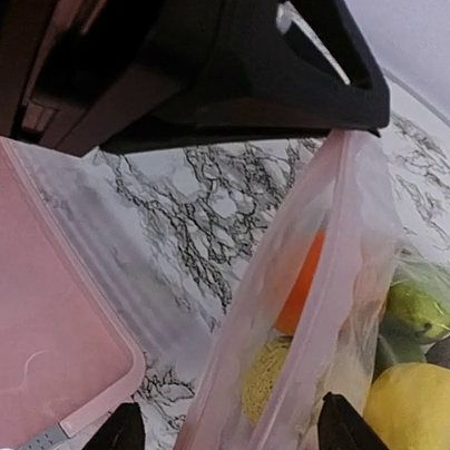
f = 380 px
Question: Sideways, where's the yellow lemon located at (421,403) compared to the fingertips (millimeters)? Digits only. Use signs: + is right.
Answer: 104

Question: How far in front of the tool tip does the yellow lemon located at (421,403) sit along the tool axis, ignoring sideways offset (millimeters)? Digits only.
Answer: 50

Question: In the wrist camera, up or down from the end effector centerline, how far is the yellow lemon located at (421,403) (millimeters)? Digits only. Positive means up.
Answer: -75

